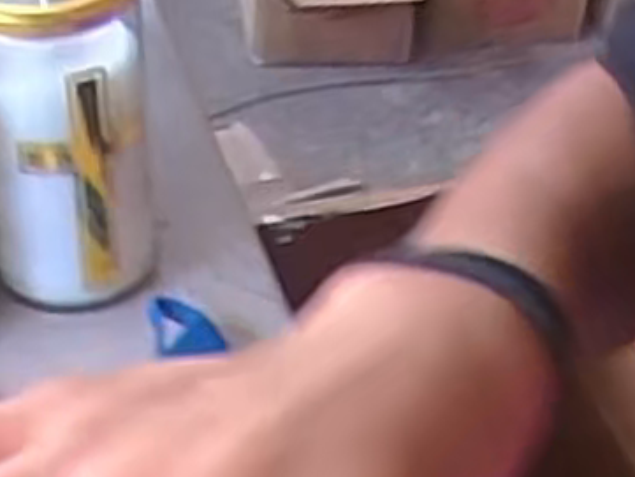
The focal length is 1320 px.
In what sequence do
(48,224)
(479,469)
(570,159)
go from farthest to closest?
(48,224) > (570,159) > (479,469)

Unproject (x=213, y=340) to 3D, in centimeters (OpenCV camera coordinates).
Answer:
(-3.9, 3.8, 49.2)

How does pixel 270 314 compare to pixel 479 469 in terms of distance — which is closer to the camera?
pixel 479 469

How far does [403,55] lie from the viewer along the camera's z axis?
6.978 ft

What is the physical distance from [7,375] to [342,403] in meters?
0.275

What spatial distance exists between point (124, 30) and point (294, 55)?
1.613 m

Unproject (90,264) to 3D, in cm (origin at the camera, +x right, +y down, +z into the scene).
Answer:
(-8.7, 1.0, 50.0)

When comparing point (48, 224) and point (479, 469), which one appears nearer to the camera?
point (479, 469)

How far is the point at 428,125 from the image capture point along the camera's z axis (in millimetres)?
2001

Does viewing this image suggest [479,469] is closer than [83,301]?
Yes

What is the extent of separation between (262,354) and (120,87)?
0.708 ft

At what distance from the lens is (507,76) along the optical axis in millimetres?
2184

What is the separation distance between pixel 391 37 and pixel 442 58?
0.121 metres

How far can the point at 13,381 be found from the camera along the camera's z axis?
1.604 ft

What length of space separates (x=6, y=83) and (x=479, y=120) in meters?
1.621

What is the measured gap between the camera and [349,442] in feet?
0.769

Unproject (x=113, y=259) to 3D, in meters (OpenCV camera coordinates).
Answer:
(-0.081, 0.008, 0.520)

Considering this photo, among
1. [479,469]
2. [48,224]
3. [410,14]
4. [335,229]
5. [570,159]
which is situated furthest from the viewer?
[410,14]

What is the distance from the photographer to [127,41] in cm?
45.9

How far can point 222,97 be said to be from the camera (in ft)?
6.431

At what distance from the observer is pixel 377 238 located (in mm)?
743

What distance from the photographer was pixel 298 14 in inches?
76.21

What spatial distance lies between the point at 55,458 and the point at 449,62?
1967mm
